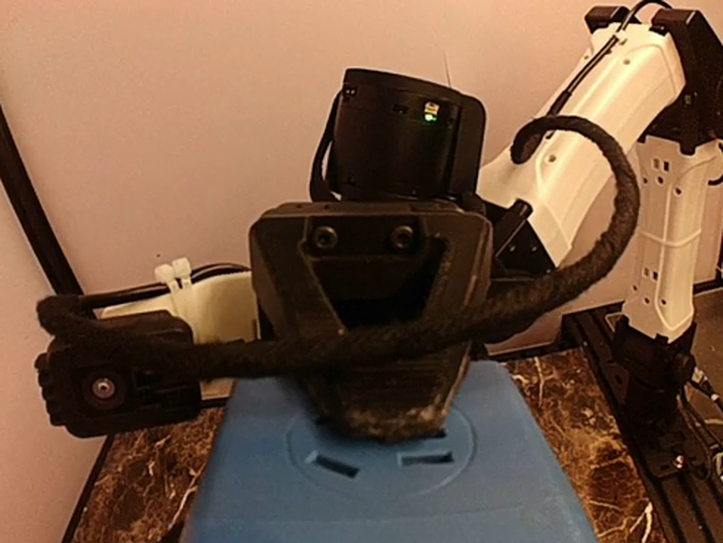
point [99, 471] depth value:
63.7 centimetres
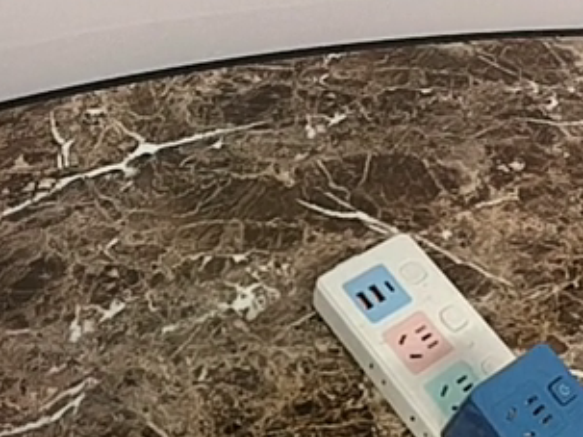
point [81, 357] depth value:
40.8 centimetres
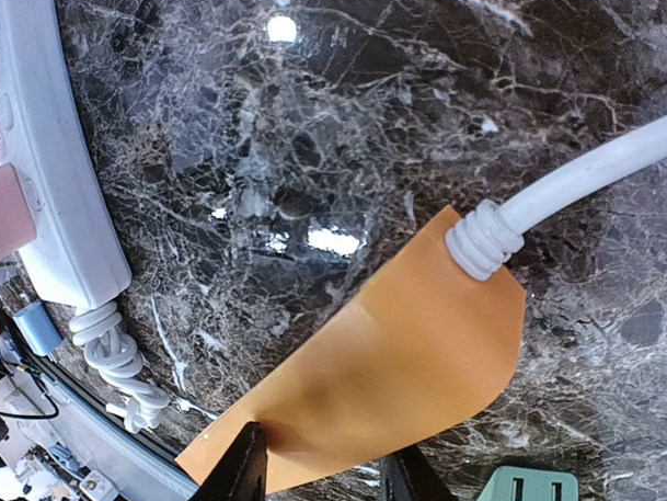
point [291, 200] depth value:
11.7 centimetres
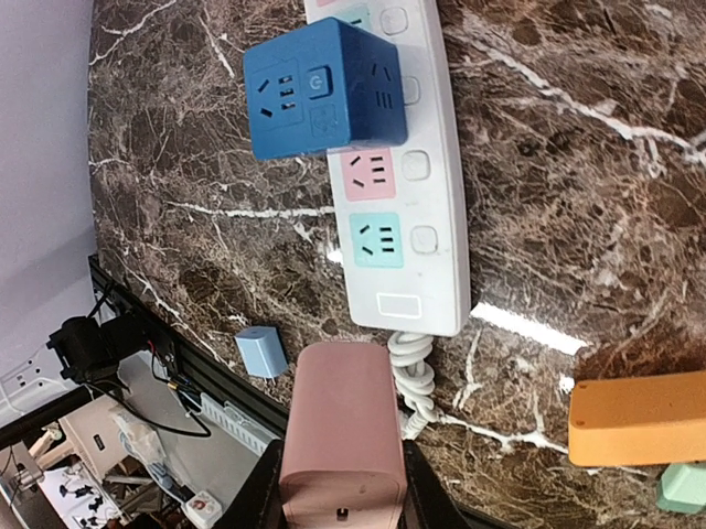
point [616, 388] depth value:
18.3 centimetres
